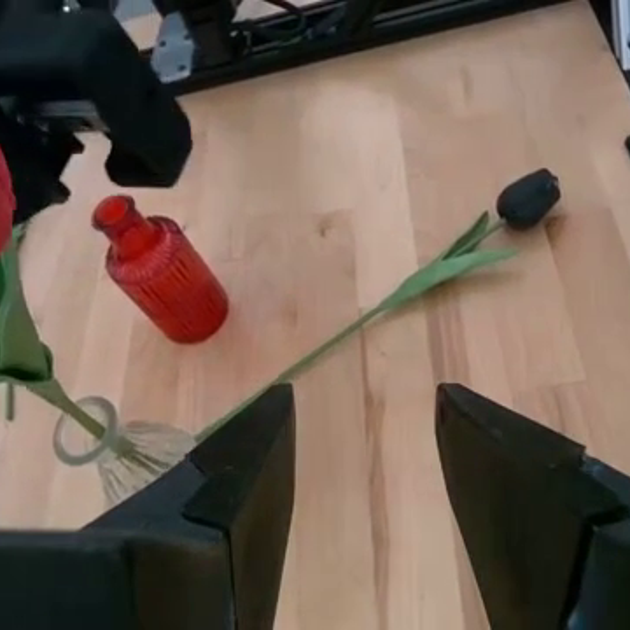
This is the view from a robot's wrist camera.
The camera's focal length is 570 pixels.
**To slide the red vase to the horizontal centre of the photo, which way should it move, right or left?**
right

**If you had to point to where the red vase is, would you point right or left of centre?**
left

